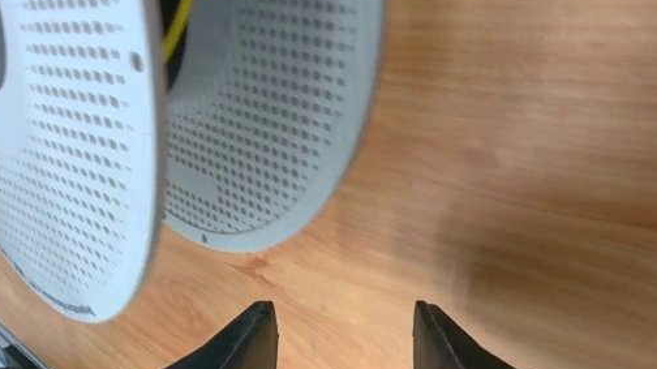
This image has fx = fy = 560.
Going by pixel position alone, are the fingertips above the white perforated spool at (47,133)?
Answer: No.
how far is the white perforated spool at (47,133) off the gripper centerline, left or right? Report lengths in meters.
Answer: Left by 0.069 m.
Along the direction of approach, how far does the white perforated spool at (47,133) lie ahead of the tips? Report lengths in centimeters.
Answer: 3.0 cm.
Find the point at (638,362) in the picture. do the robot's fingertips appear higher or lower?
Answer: Higher.
